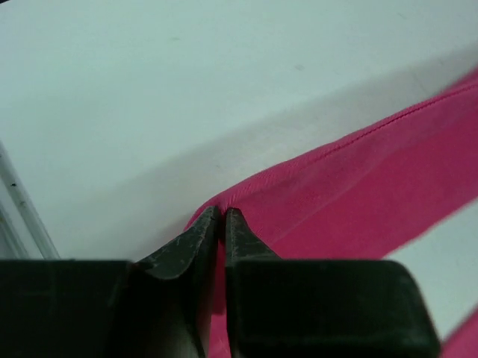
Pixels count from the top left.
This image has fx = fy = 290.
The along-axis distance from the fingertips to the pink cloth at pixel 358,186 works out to 7.7 cm.
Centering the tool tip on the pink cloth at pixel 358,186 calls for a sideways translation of 11.4 cm to the right.
